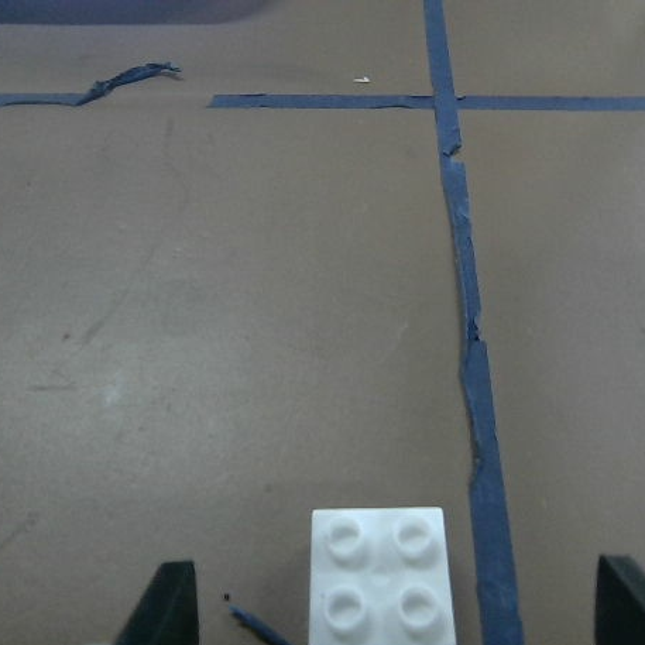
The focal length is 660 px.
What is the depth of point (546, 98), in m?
0.294
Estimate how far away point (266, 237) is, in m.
0.244
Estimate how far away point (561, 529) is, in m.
0.177
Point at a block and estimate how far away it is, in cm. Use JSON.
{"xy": [380, 585], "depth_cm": 14.6}
